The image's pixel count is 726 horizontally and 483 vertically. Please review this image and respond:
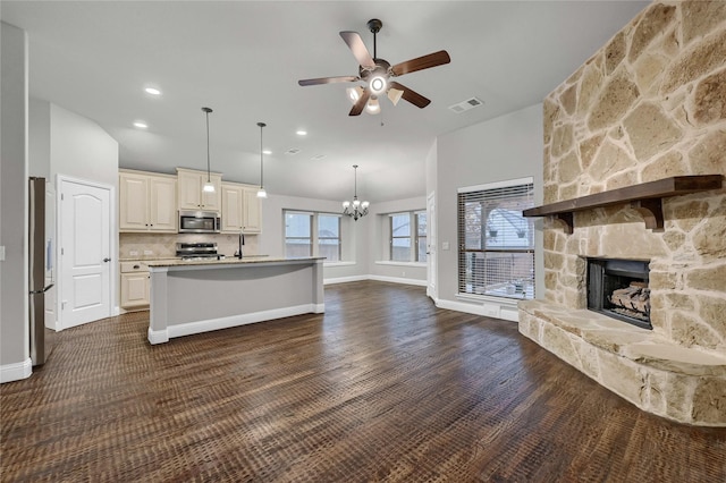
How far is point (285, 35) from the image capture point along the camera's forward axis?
9.11 ft

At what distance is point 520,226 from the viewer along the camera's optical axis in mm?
4539

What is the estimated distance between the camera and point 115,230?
16.9ft

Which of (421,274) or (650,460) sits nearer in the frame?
(650,460)

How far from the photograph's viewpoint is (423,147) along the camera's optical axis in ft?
19.8

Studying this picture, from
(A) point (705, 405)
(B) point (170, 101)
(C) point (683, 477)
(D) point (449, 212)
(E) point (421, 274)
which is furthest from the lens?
(E) point (421, 274)

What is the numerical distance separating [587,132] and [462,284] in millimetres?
2722

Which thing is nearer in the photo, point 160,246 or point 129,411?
point 129,411

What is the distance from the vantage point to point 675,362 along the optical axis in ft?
7.07

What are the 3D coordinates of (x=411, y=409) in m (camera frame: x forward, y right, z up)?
(2.21, 0.34, -1.20)

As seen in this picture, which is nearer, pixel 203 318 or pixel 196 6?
pixel 196 6

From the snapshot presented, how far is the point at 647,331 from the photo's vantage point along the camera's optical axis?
269cm

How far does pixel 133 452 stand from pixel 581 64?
199 inches

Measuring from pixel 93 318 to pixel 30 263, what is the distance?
2296mm

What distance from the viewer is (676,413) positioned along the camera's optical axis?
6.84ft

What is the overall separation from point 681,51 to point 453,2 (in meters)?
1.84

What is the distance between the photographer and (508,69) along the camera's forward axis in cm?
336

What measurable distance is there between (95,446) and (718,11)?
5008 millimetres

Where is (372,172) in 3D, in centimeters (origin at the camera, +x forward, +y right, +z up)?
(811, 25, 179)

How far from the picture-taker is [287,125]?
4.82 metres

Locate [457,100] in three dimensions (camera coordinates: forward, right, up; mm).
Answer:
(4059, 1239, 1847)

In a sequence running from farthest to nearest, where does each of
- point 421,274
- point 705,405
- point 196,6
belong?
point 421,274 > point 196,6 > point 705,405

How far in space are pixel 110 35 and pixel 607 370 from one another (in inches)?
202
